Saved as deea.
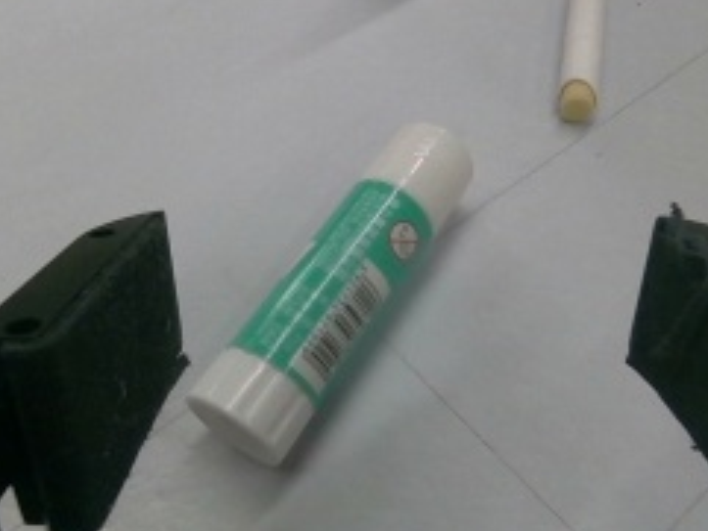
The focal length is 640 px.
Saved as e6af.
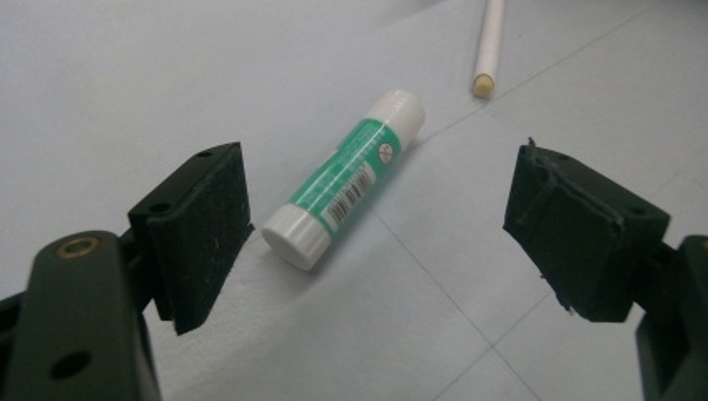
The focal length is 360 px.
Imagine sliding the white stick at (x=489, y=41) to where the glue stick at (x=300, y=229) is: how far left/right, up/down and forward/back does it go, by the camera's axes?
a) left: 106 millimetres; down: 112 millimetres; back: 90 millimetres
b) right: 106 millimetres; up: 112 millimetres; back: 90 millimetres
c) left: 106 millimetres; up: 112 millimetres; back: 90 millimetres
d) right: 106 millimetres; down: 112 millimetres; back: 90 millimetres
a

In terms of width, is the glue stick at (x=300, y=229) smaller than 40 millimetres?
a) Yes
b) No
a

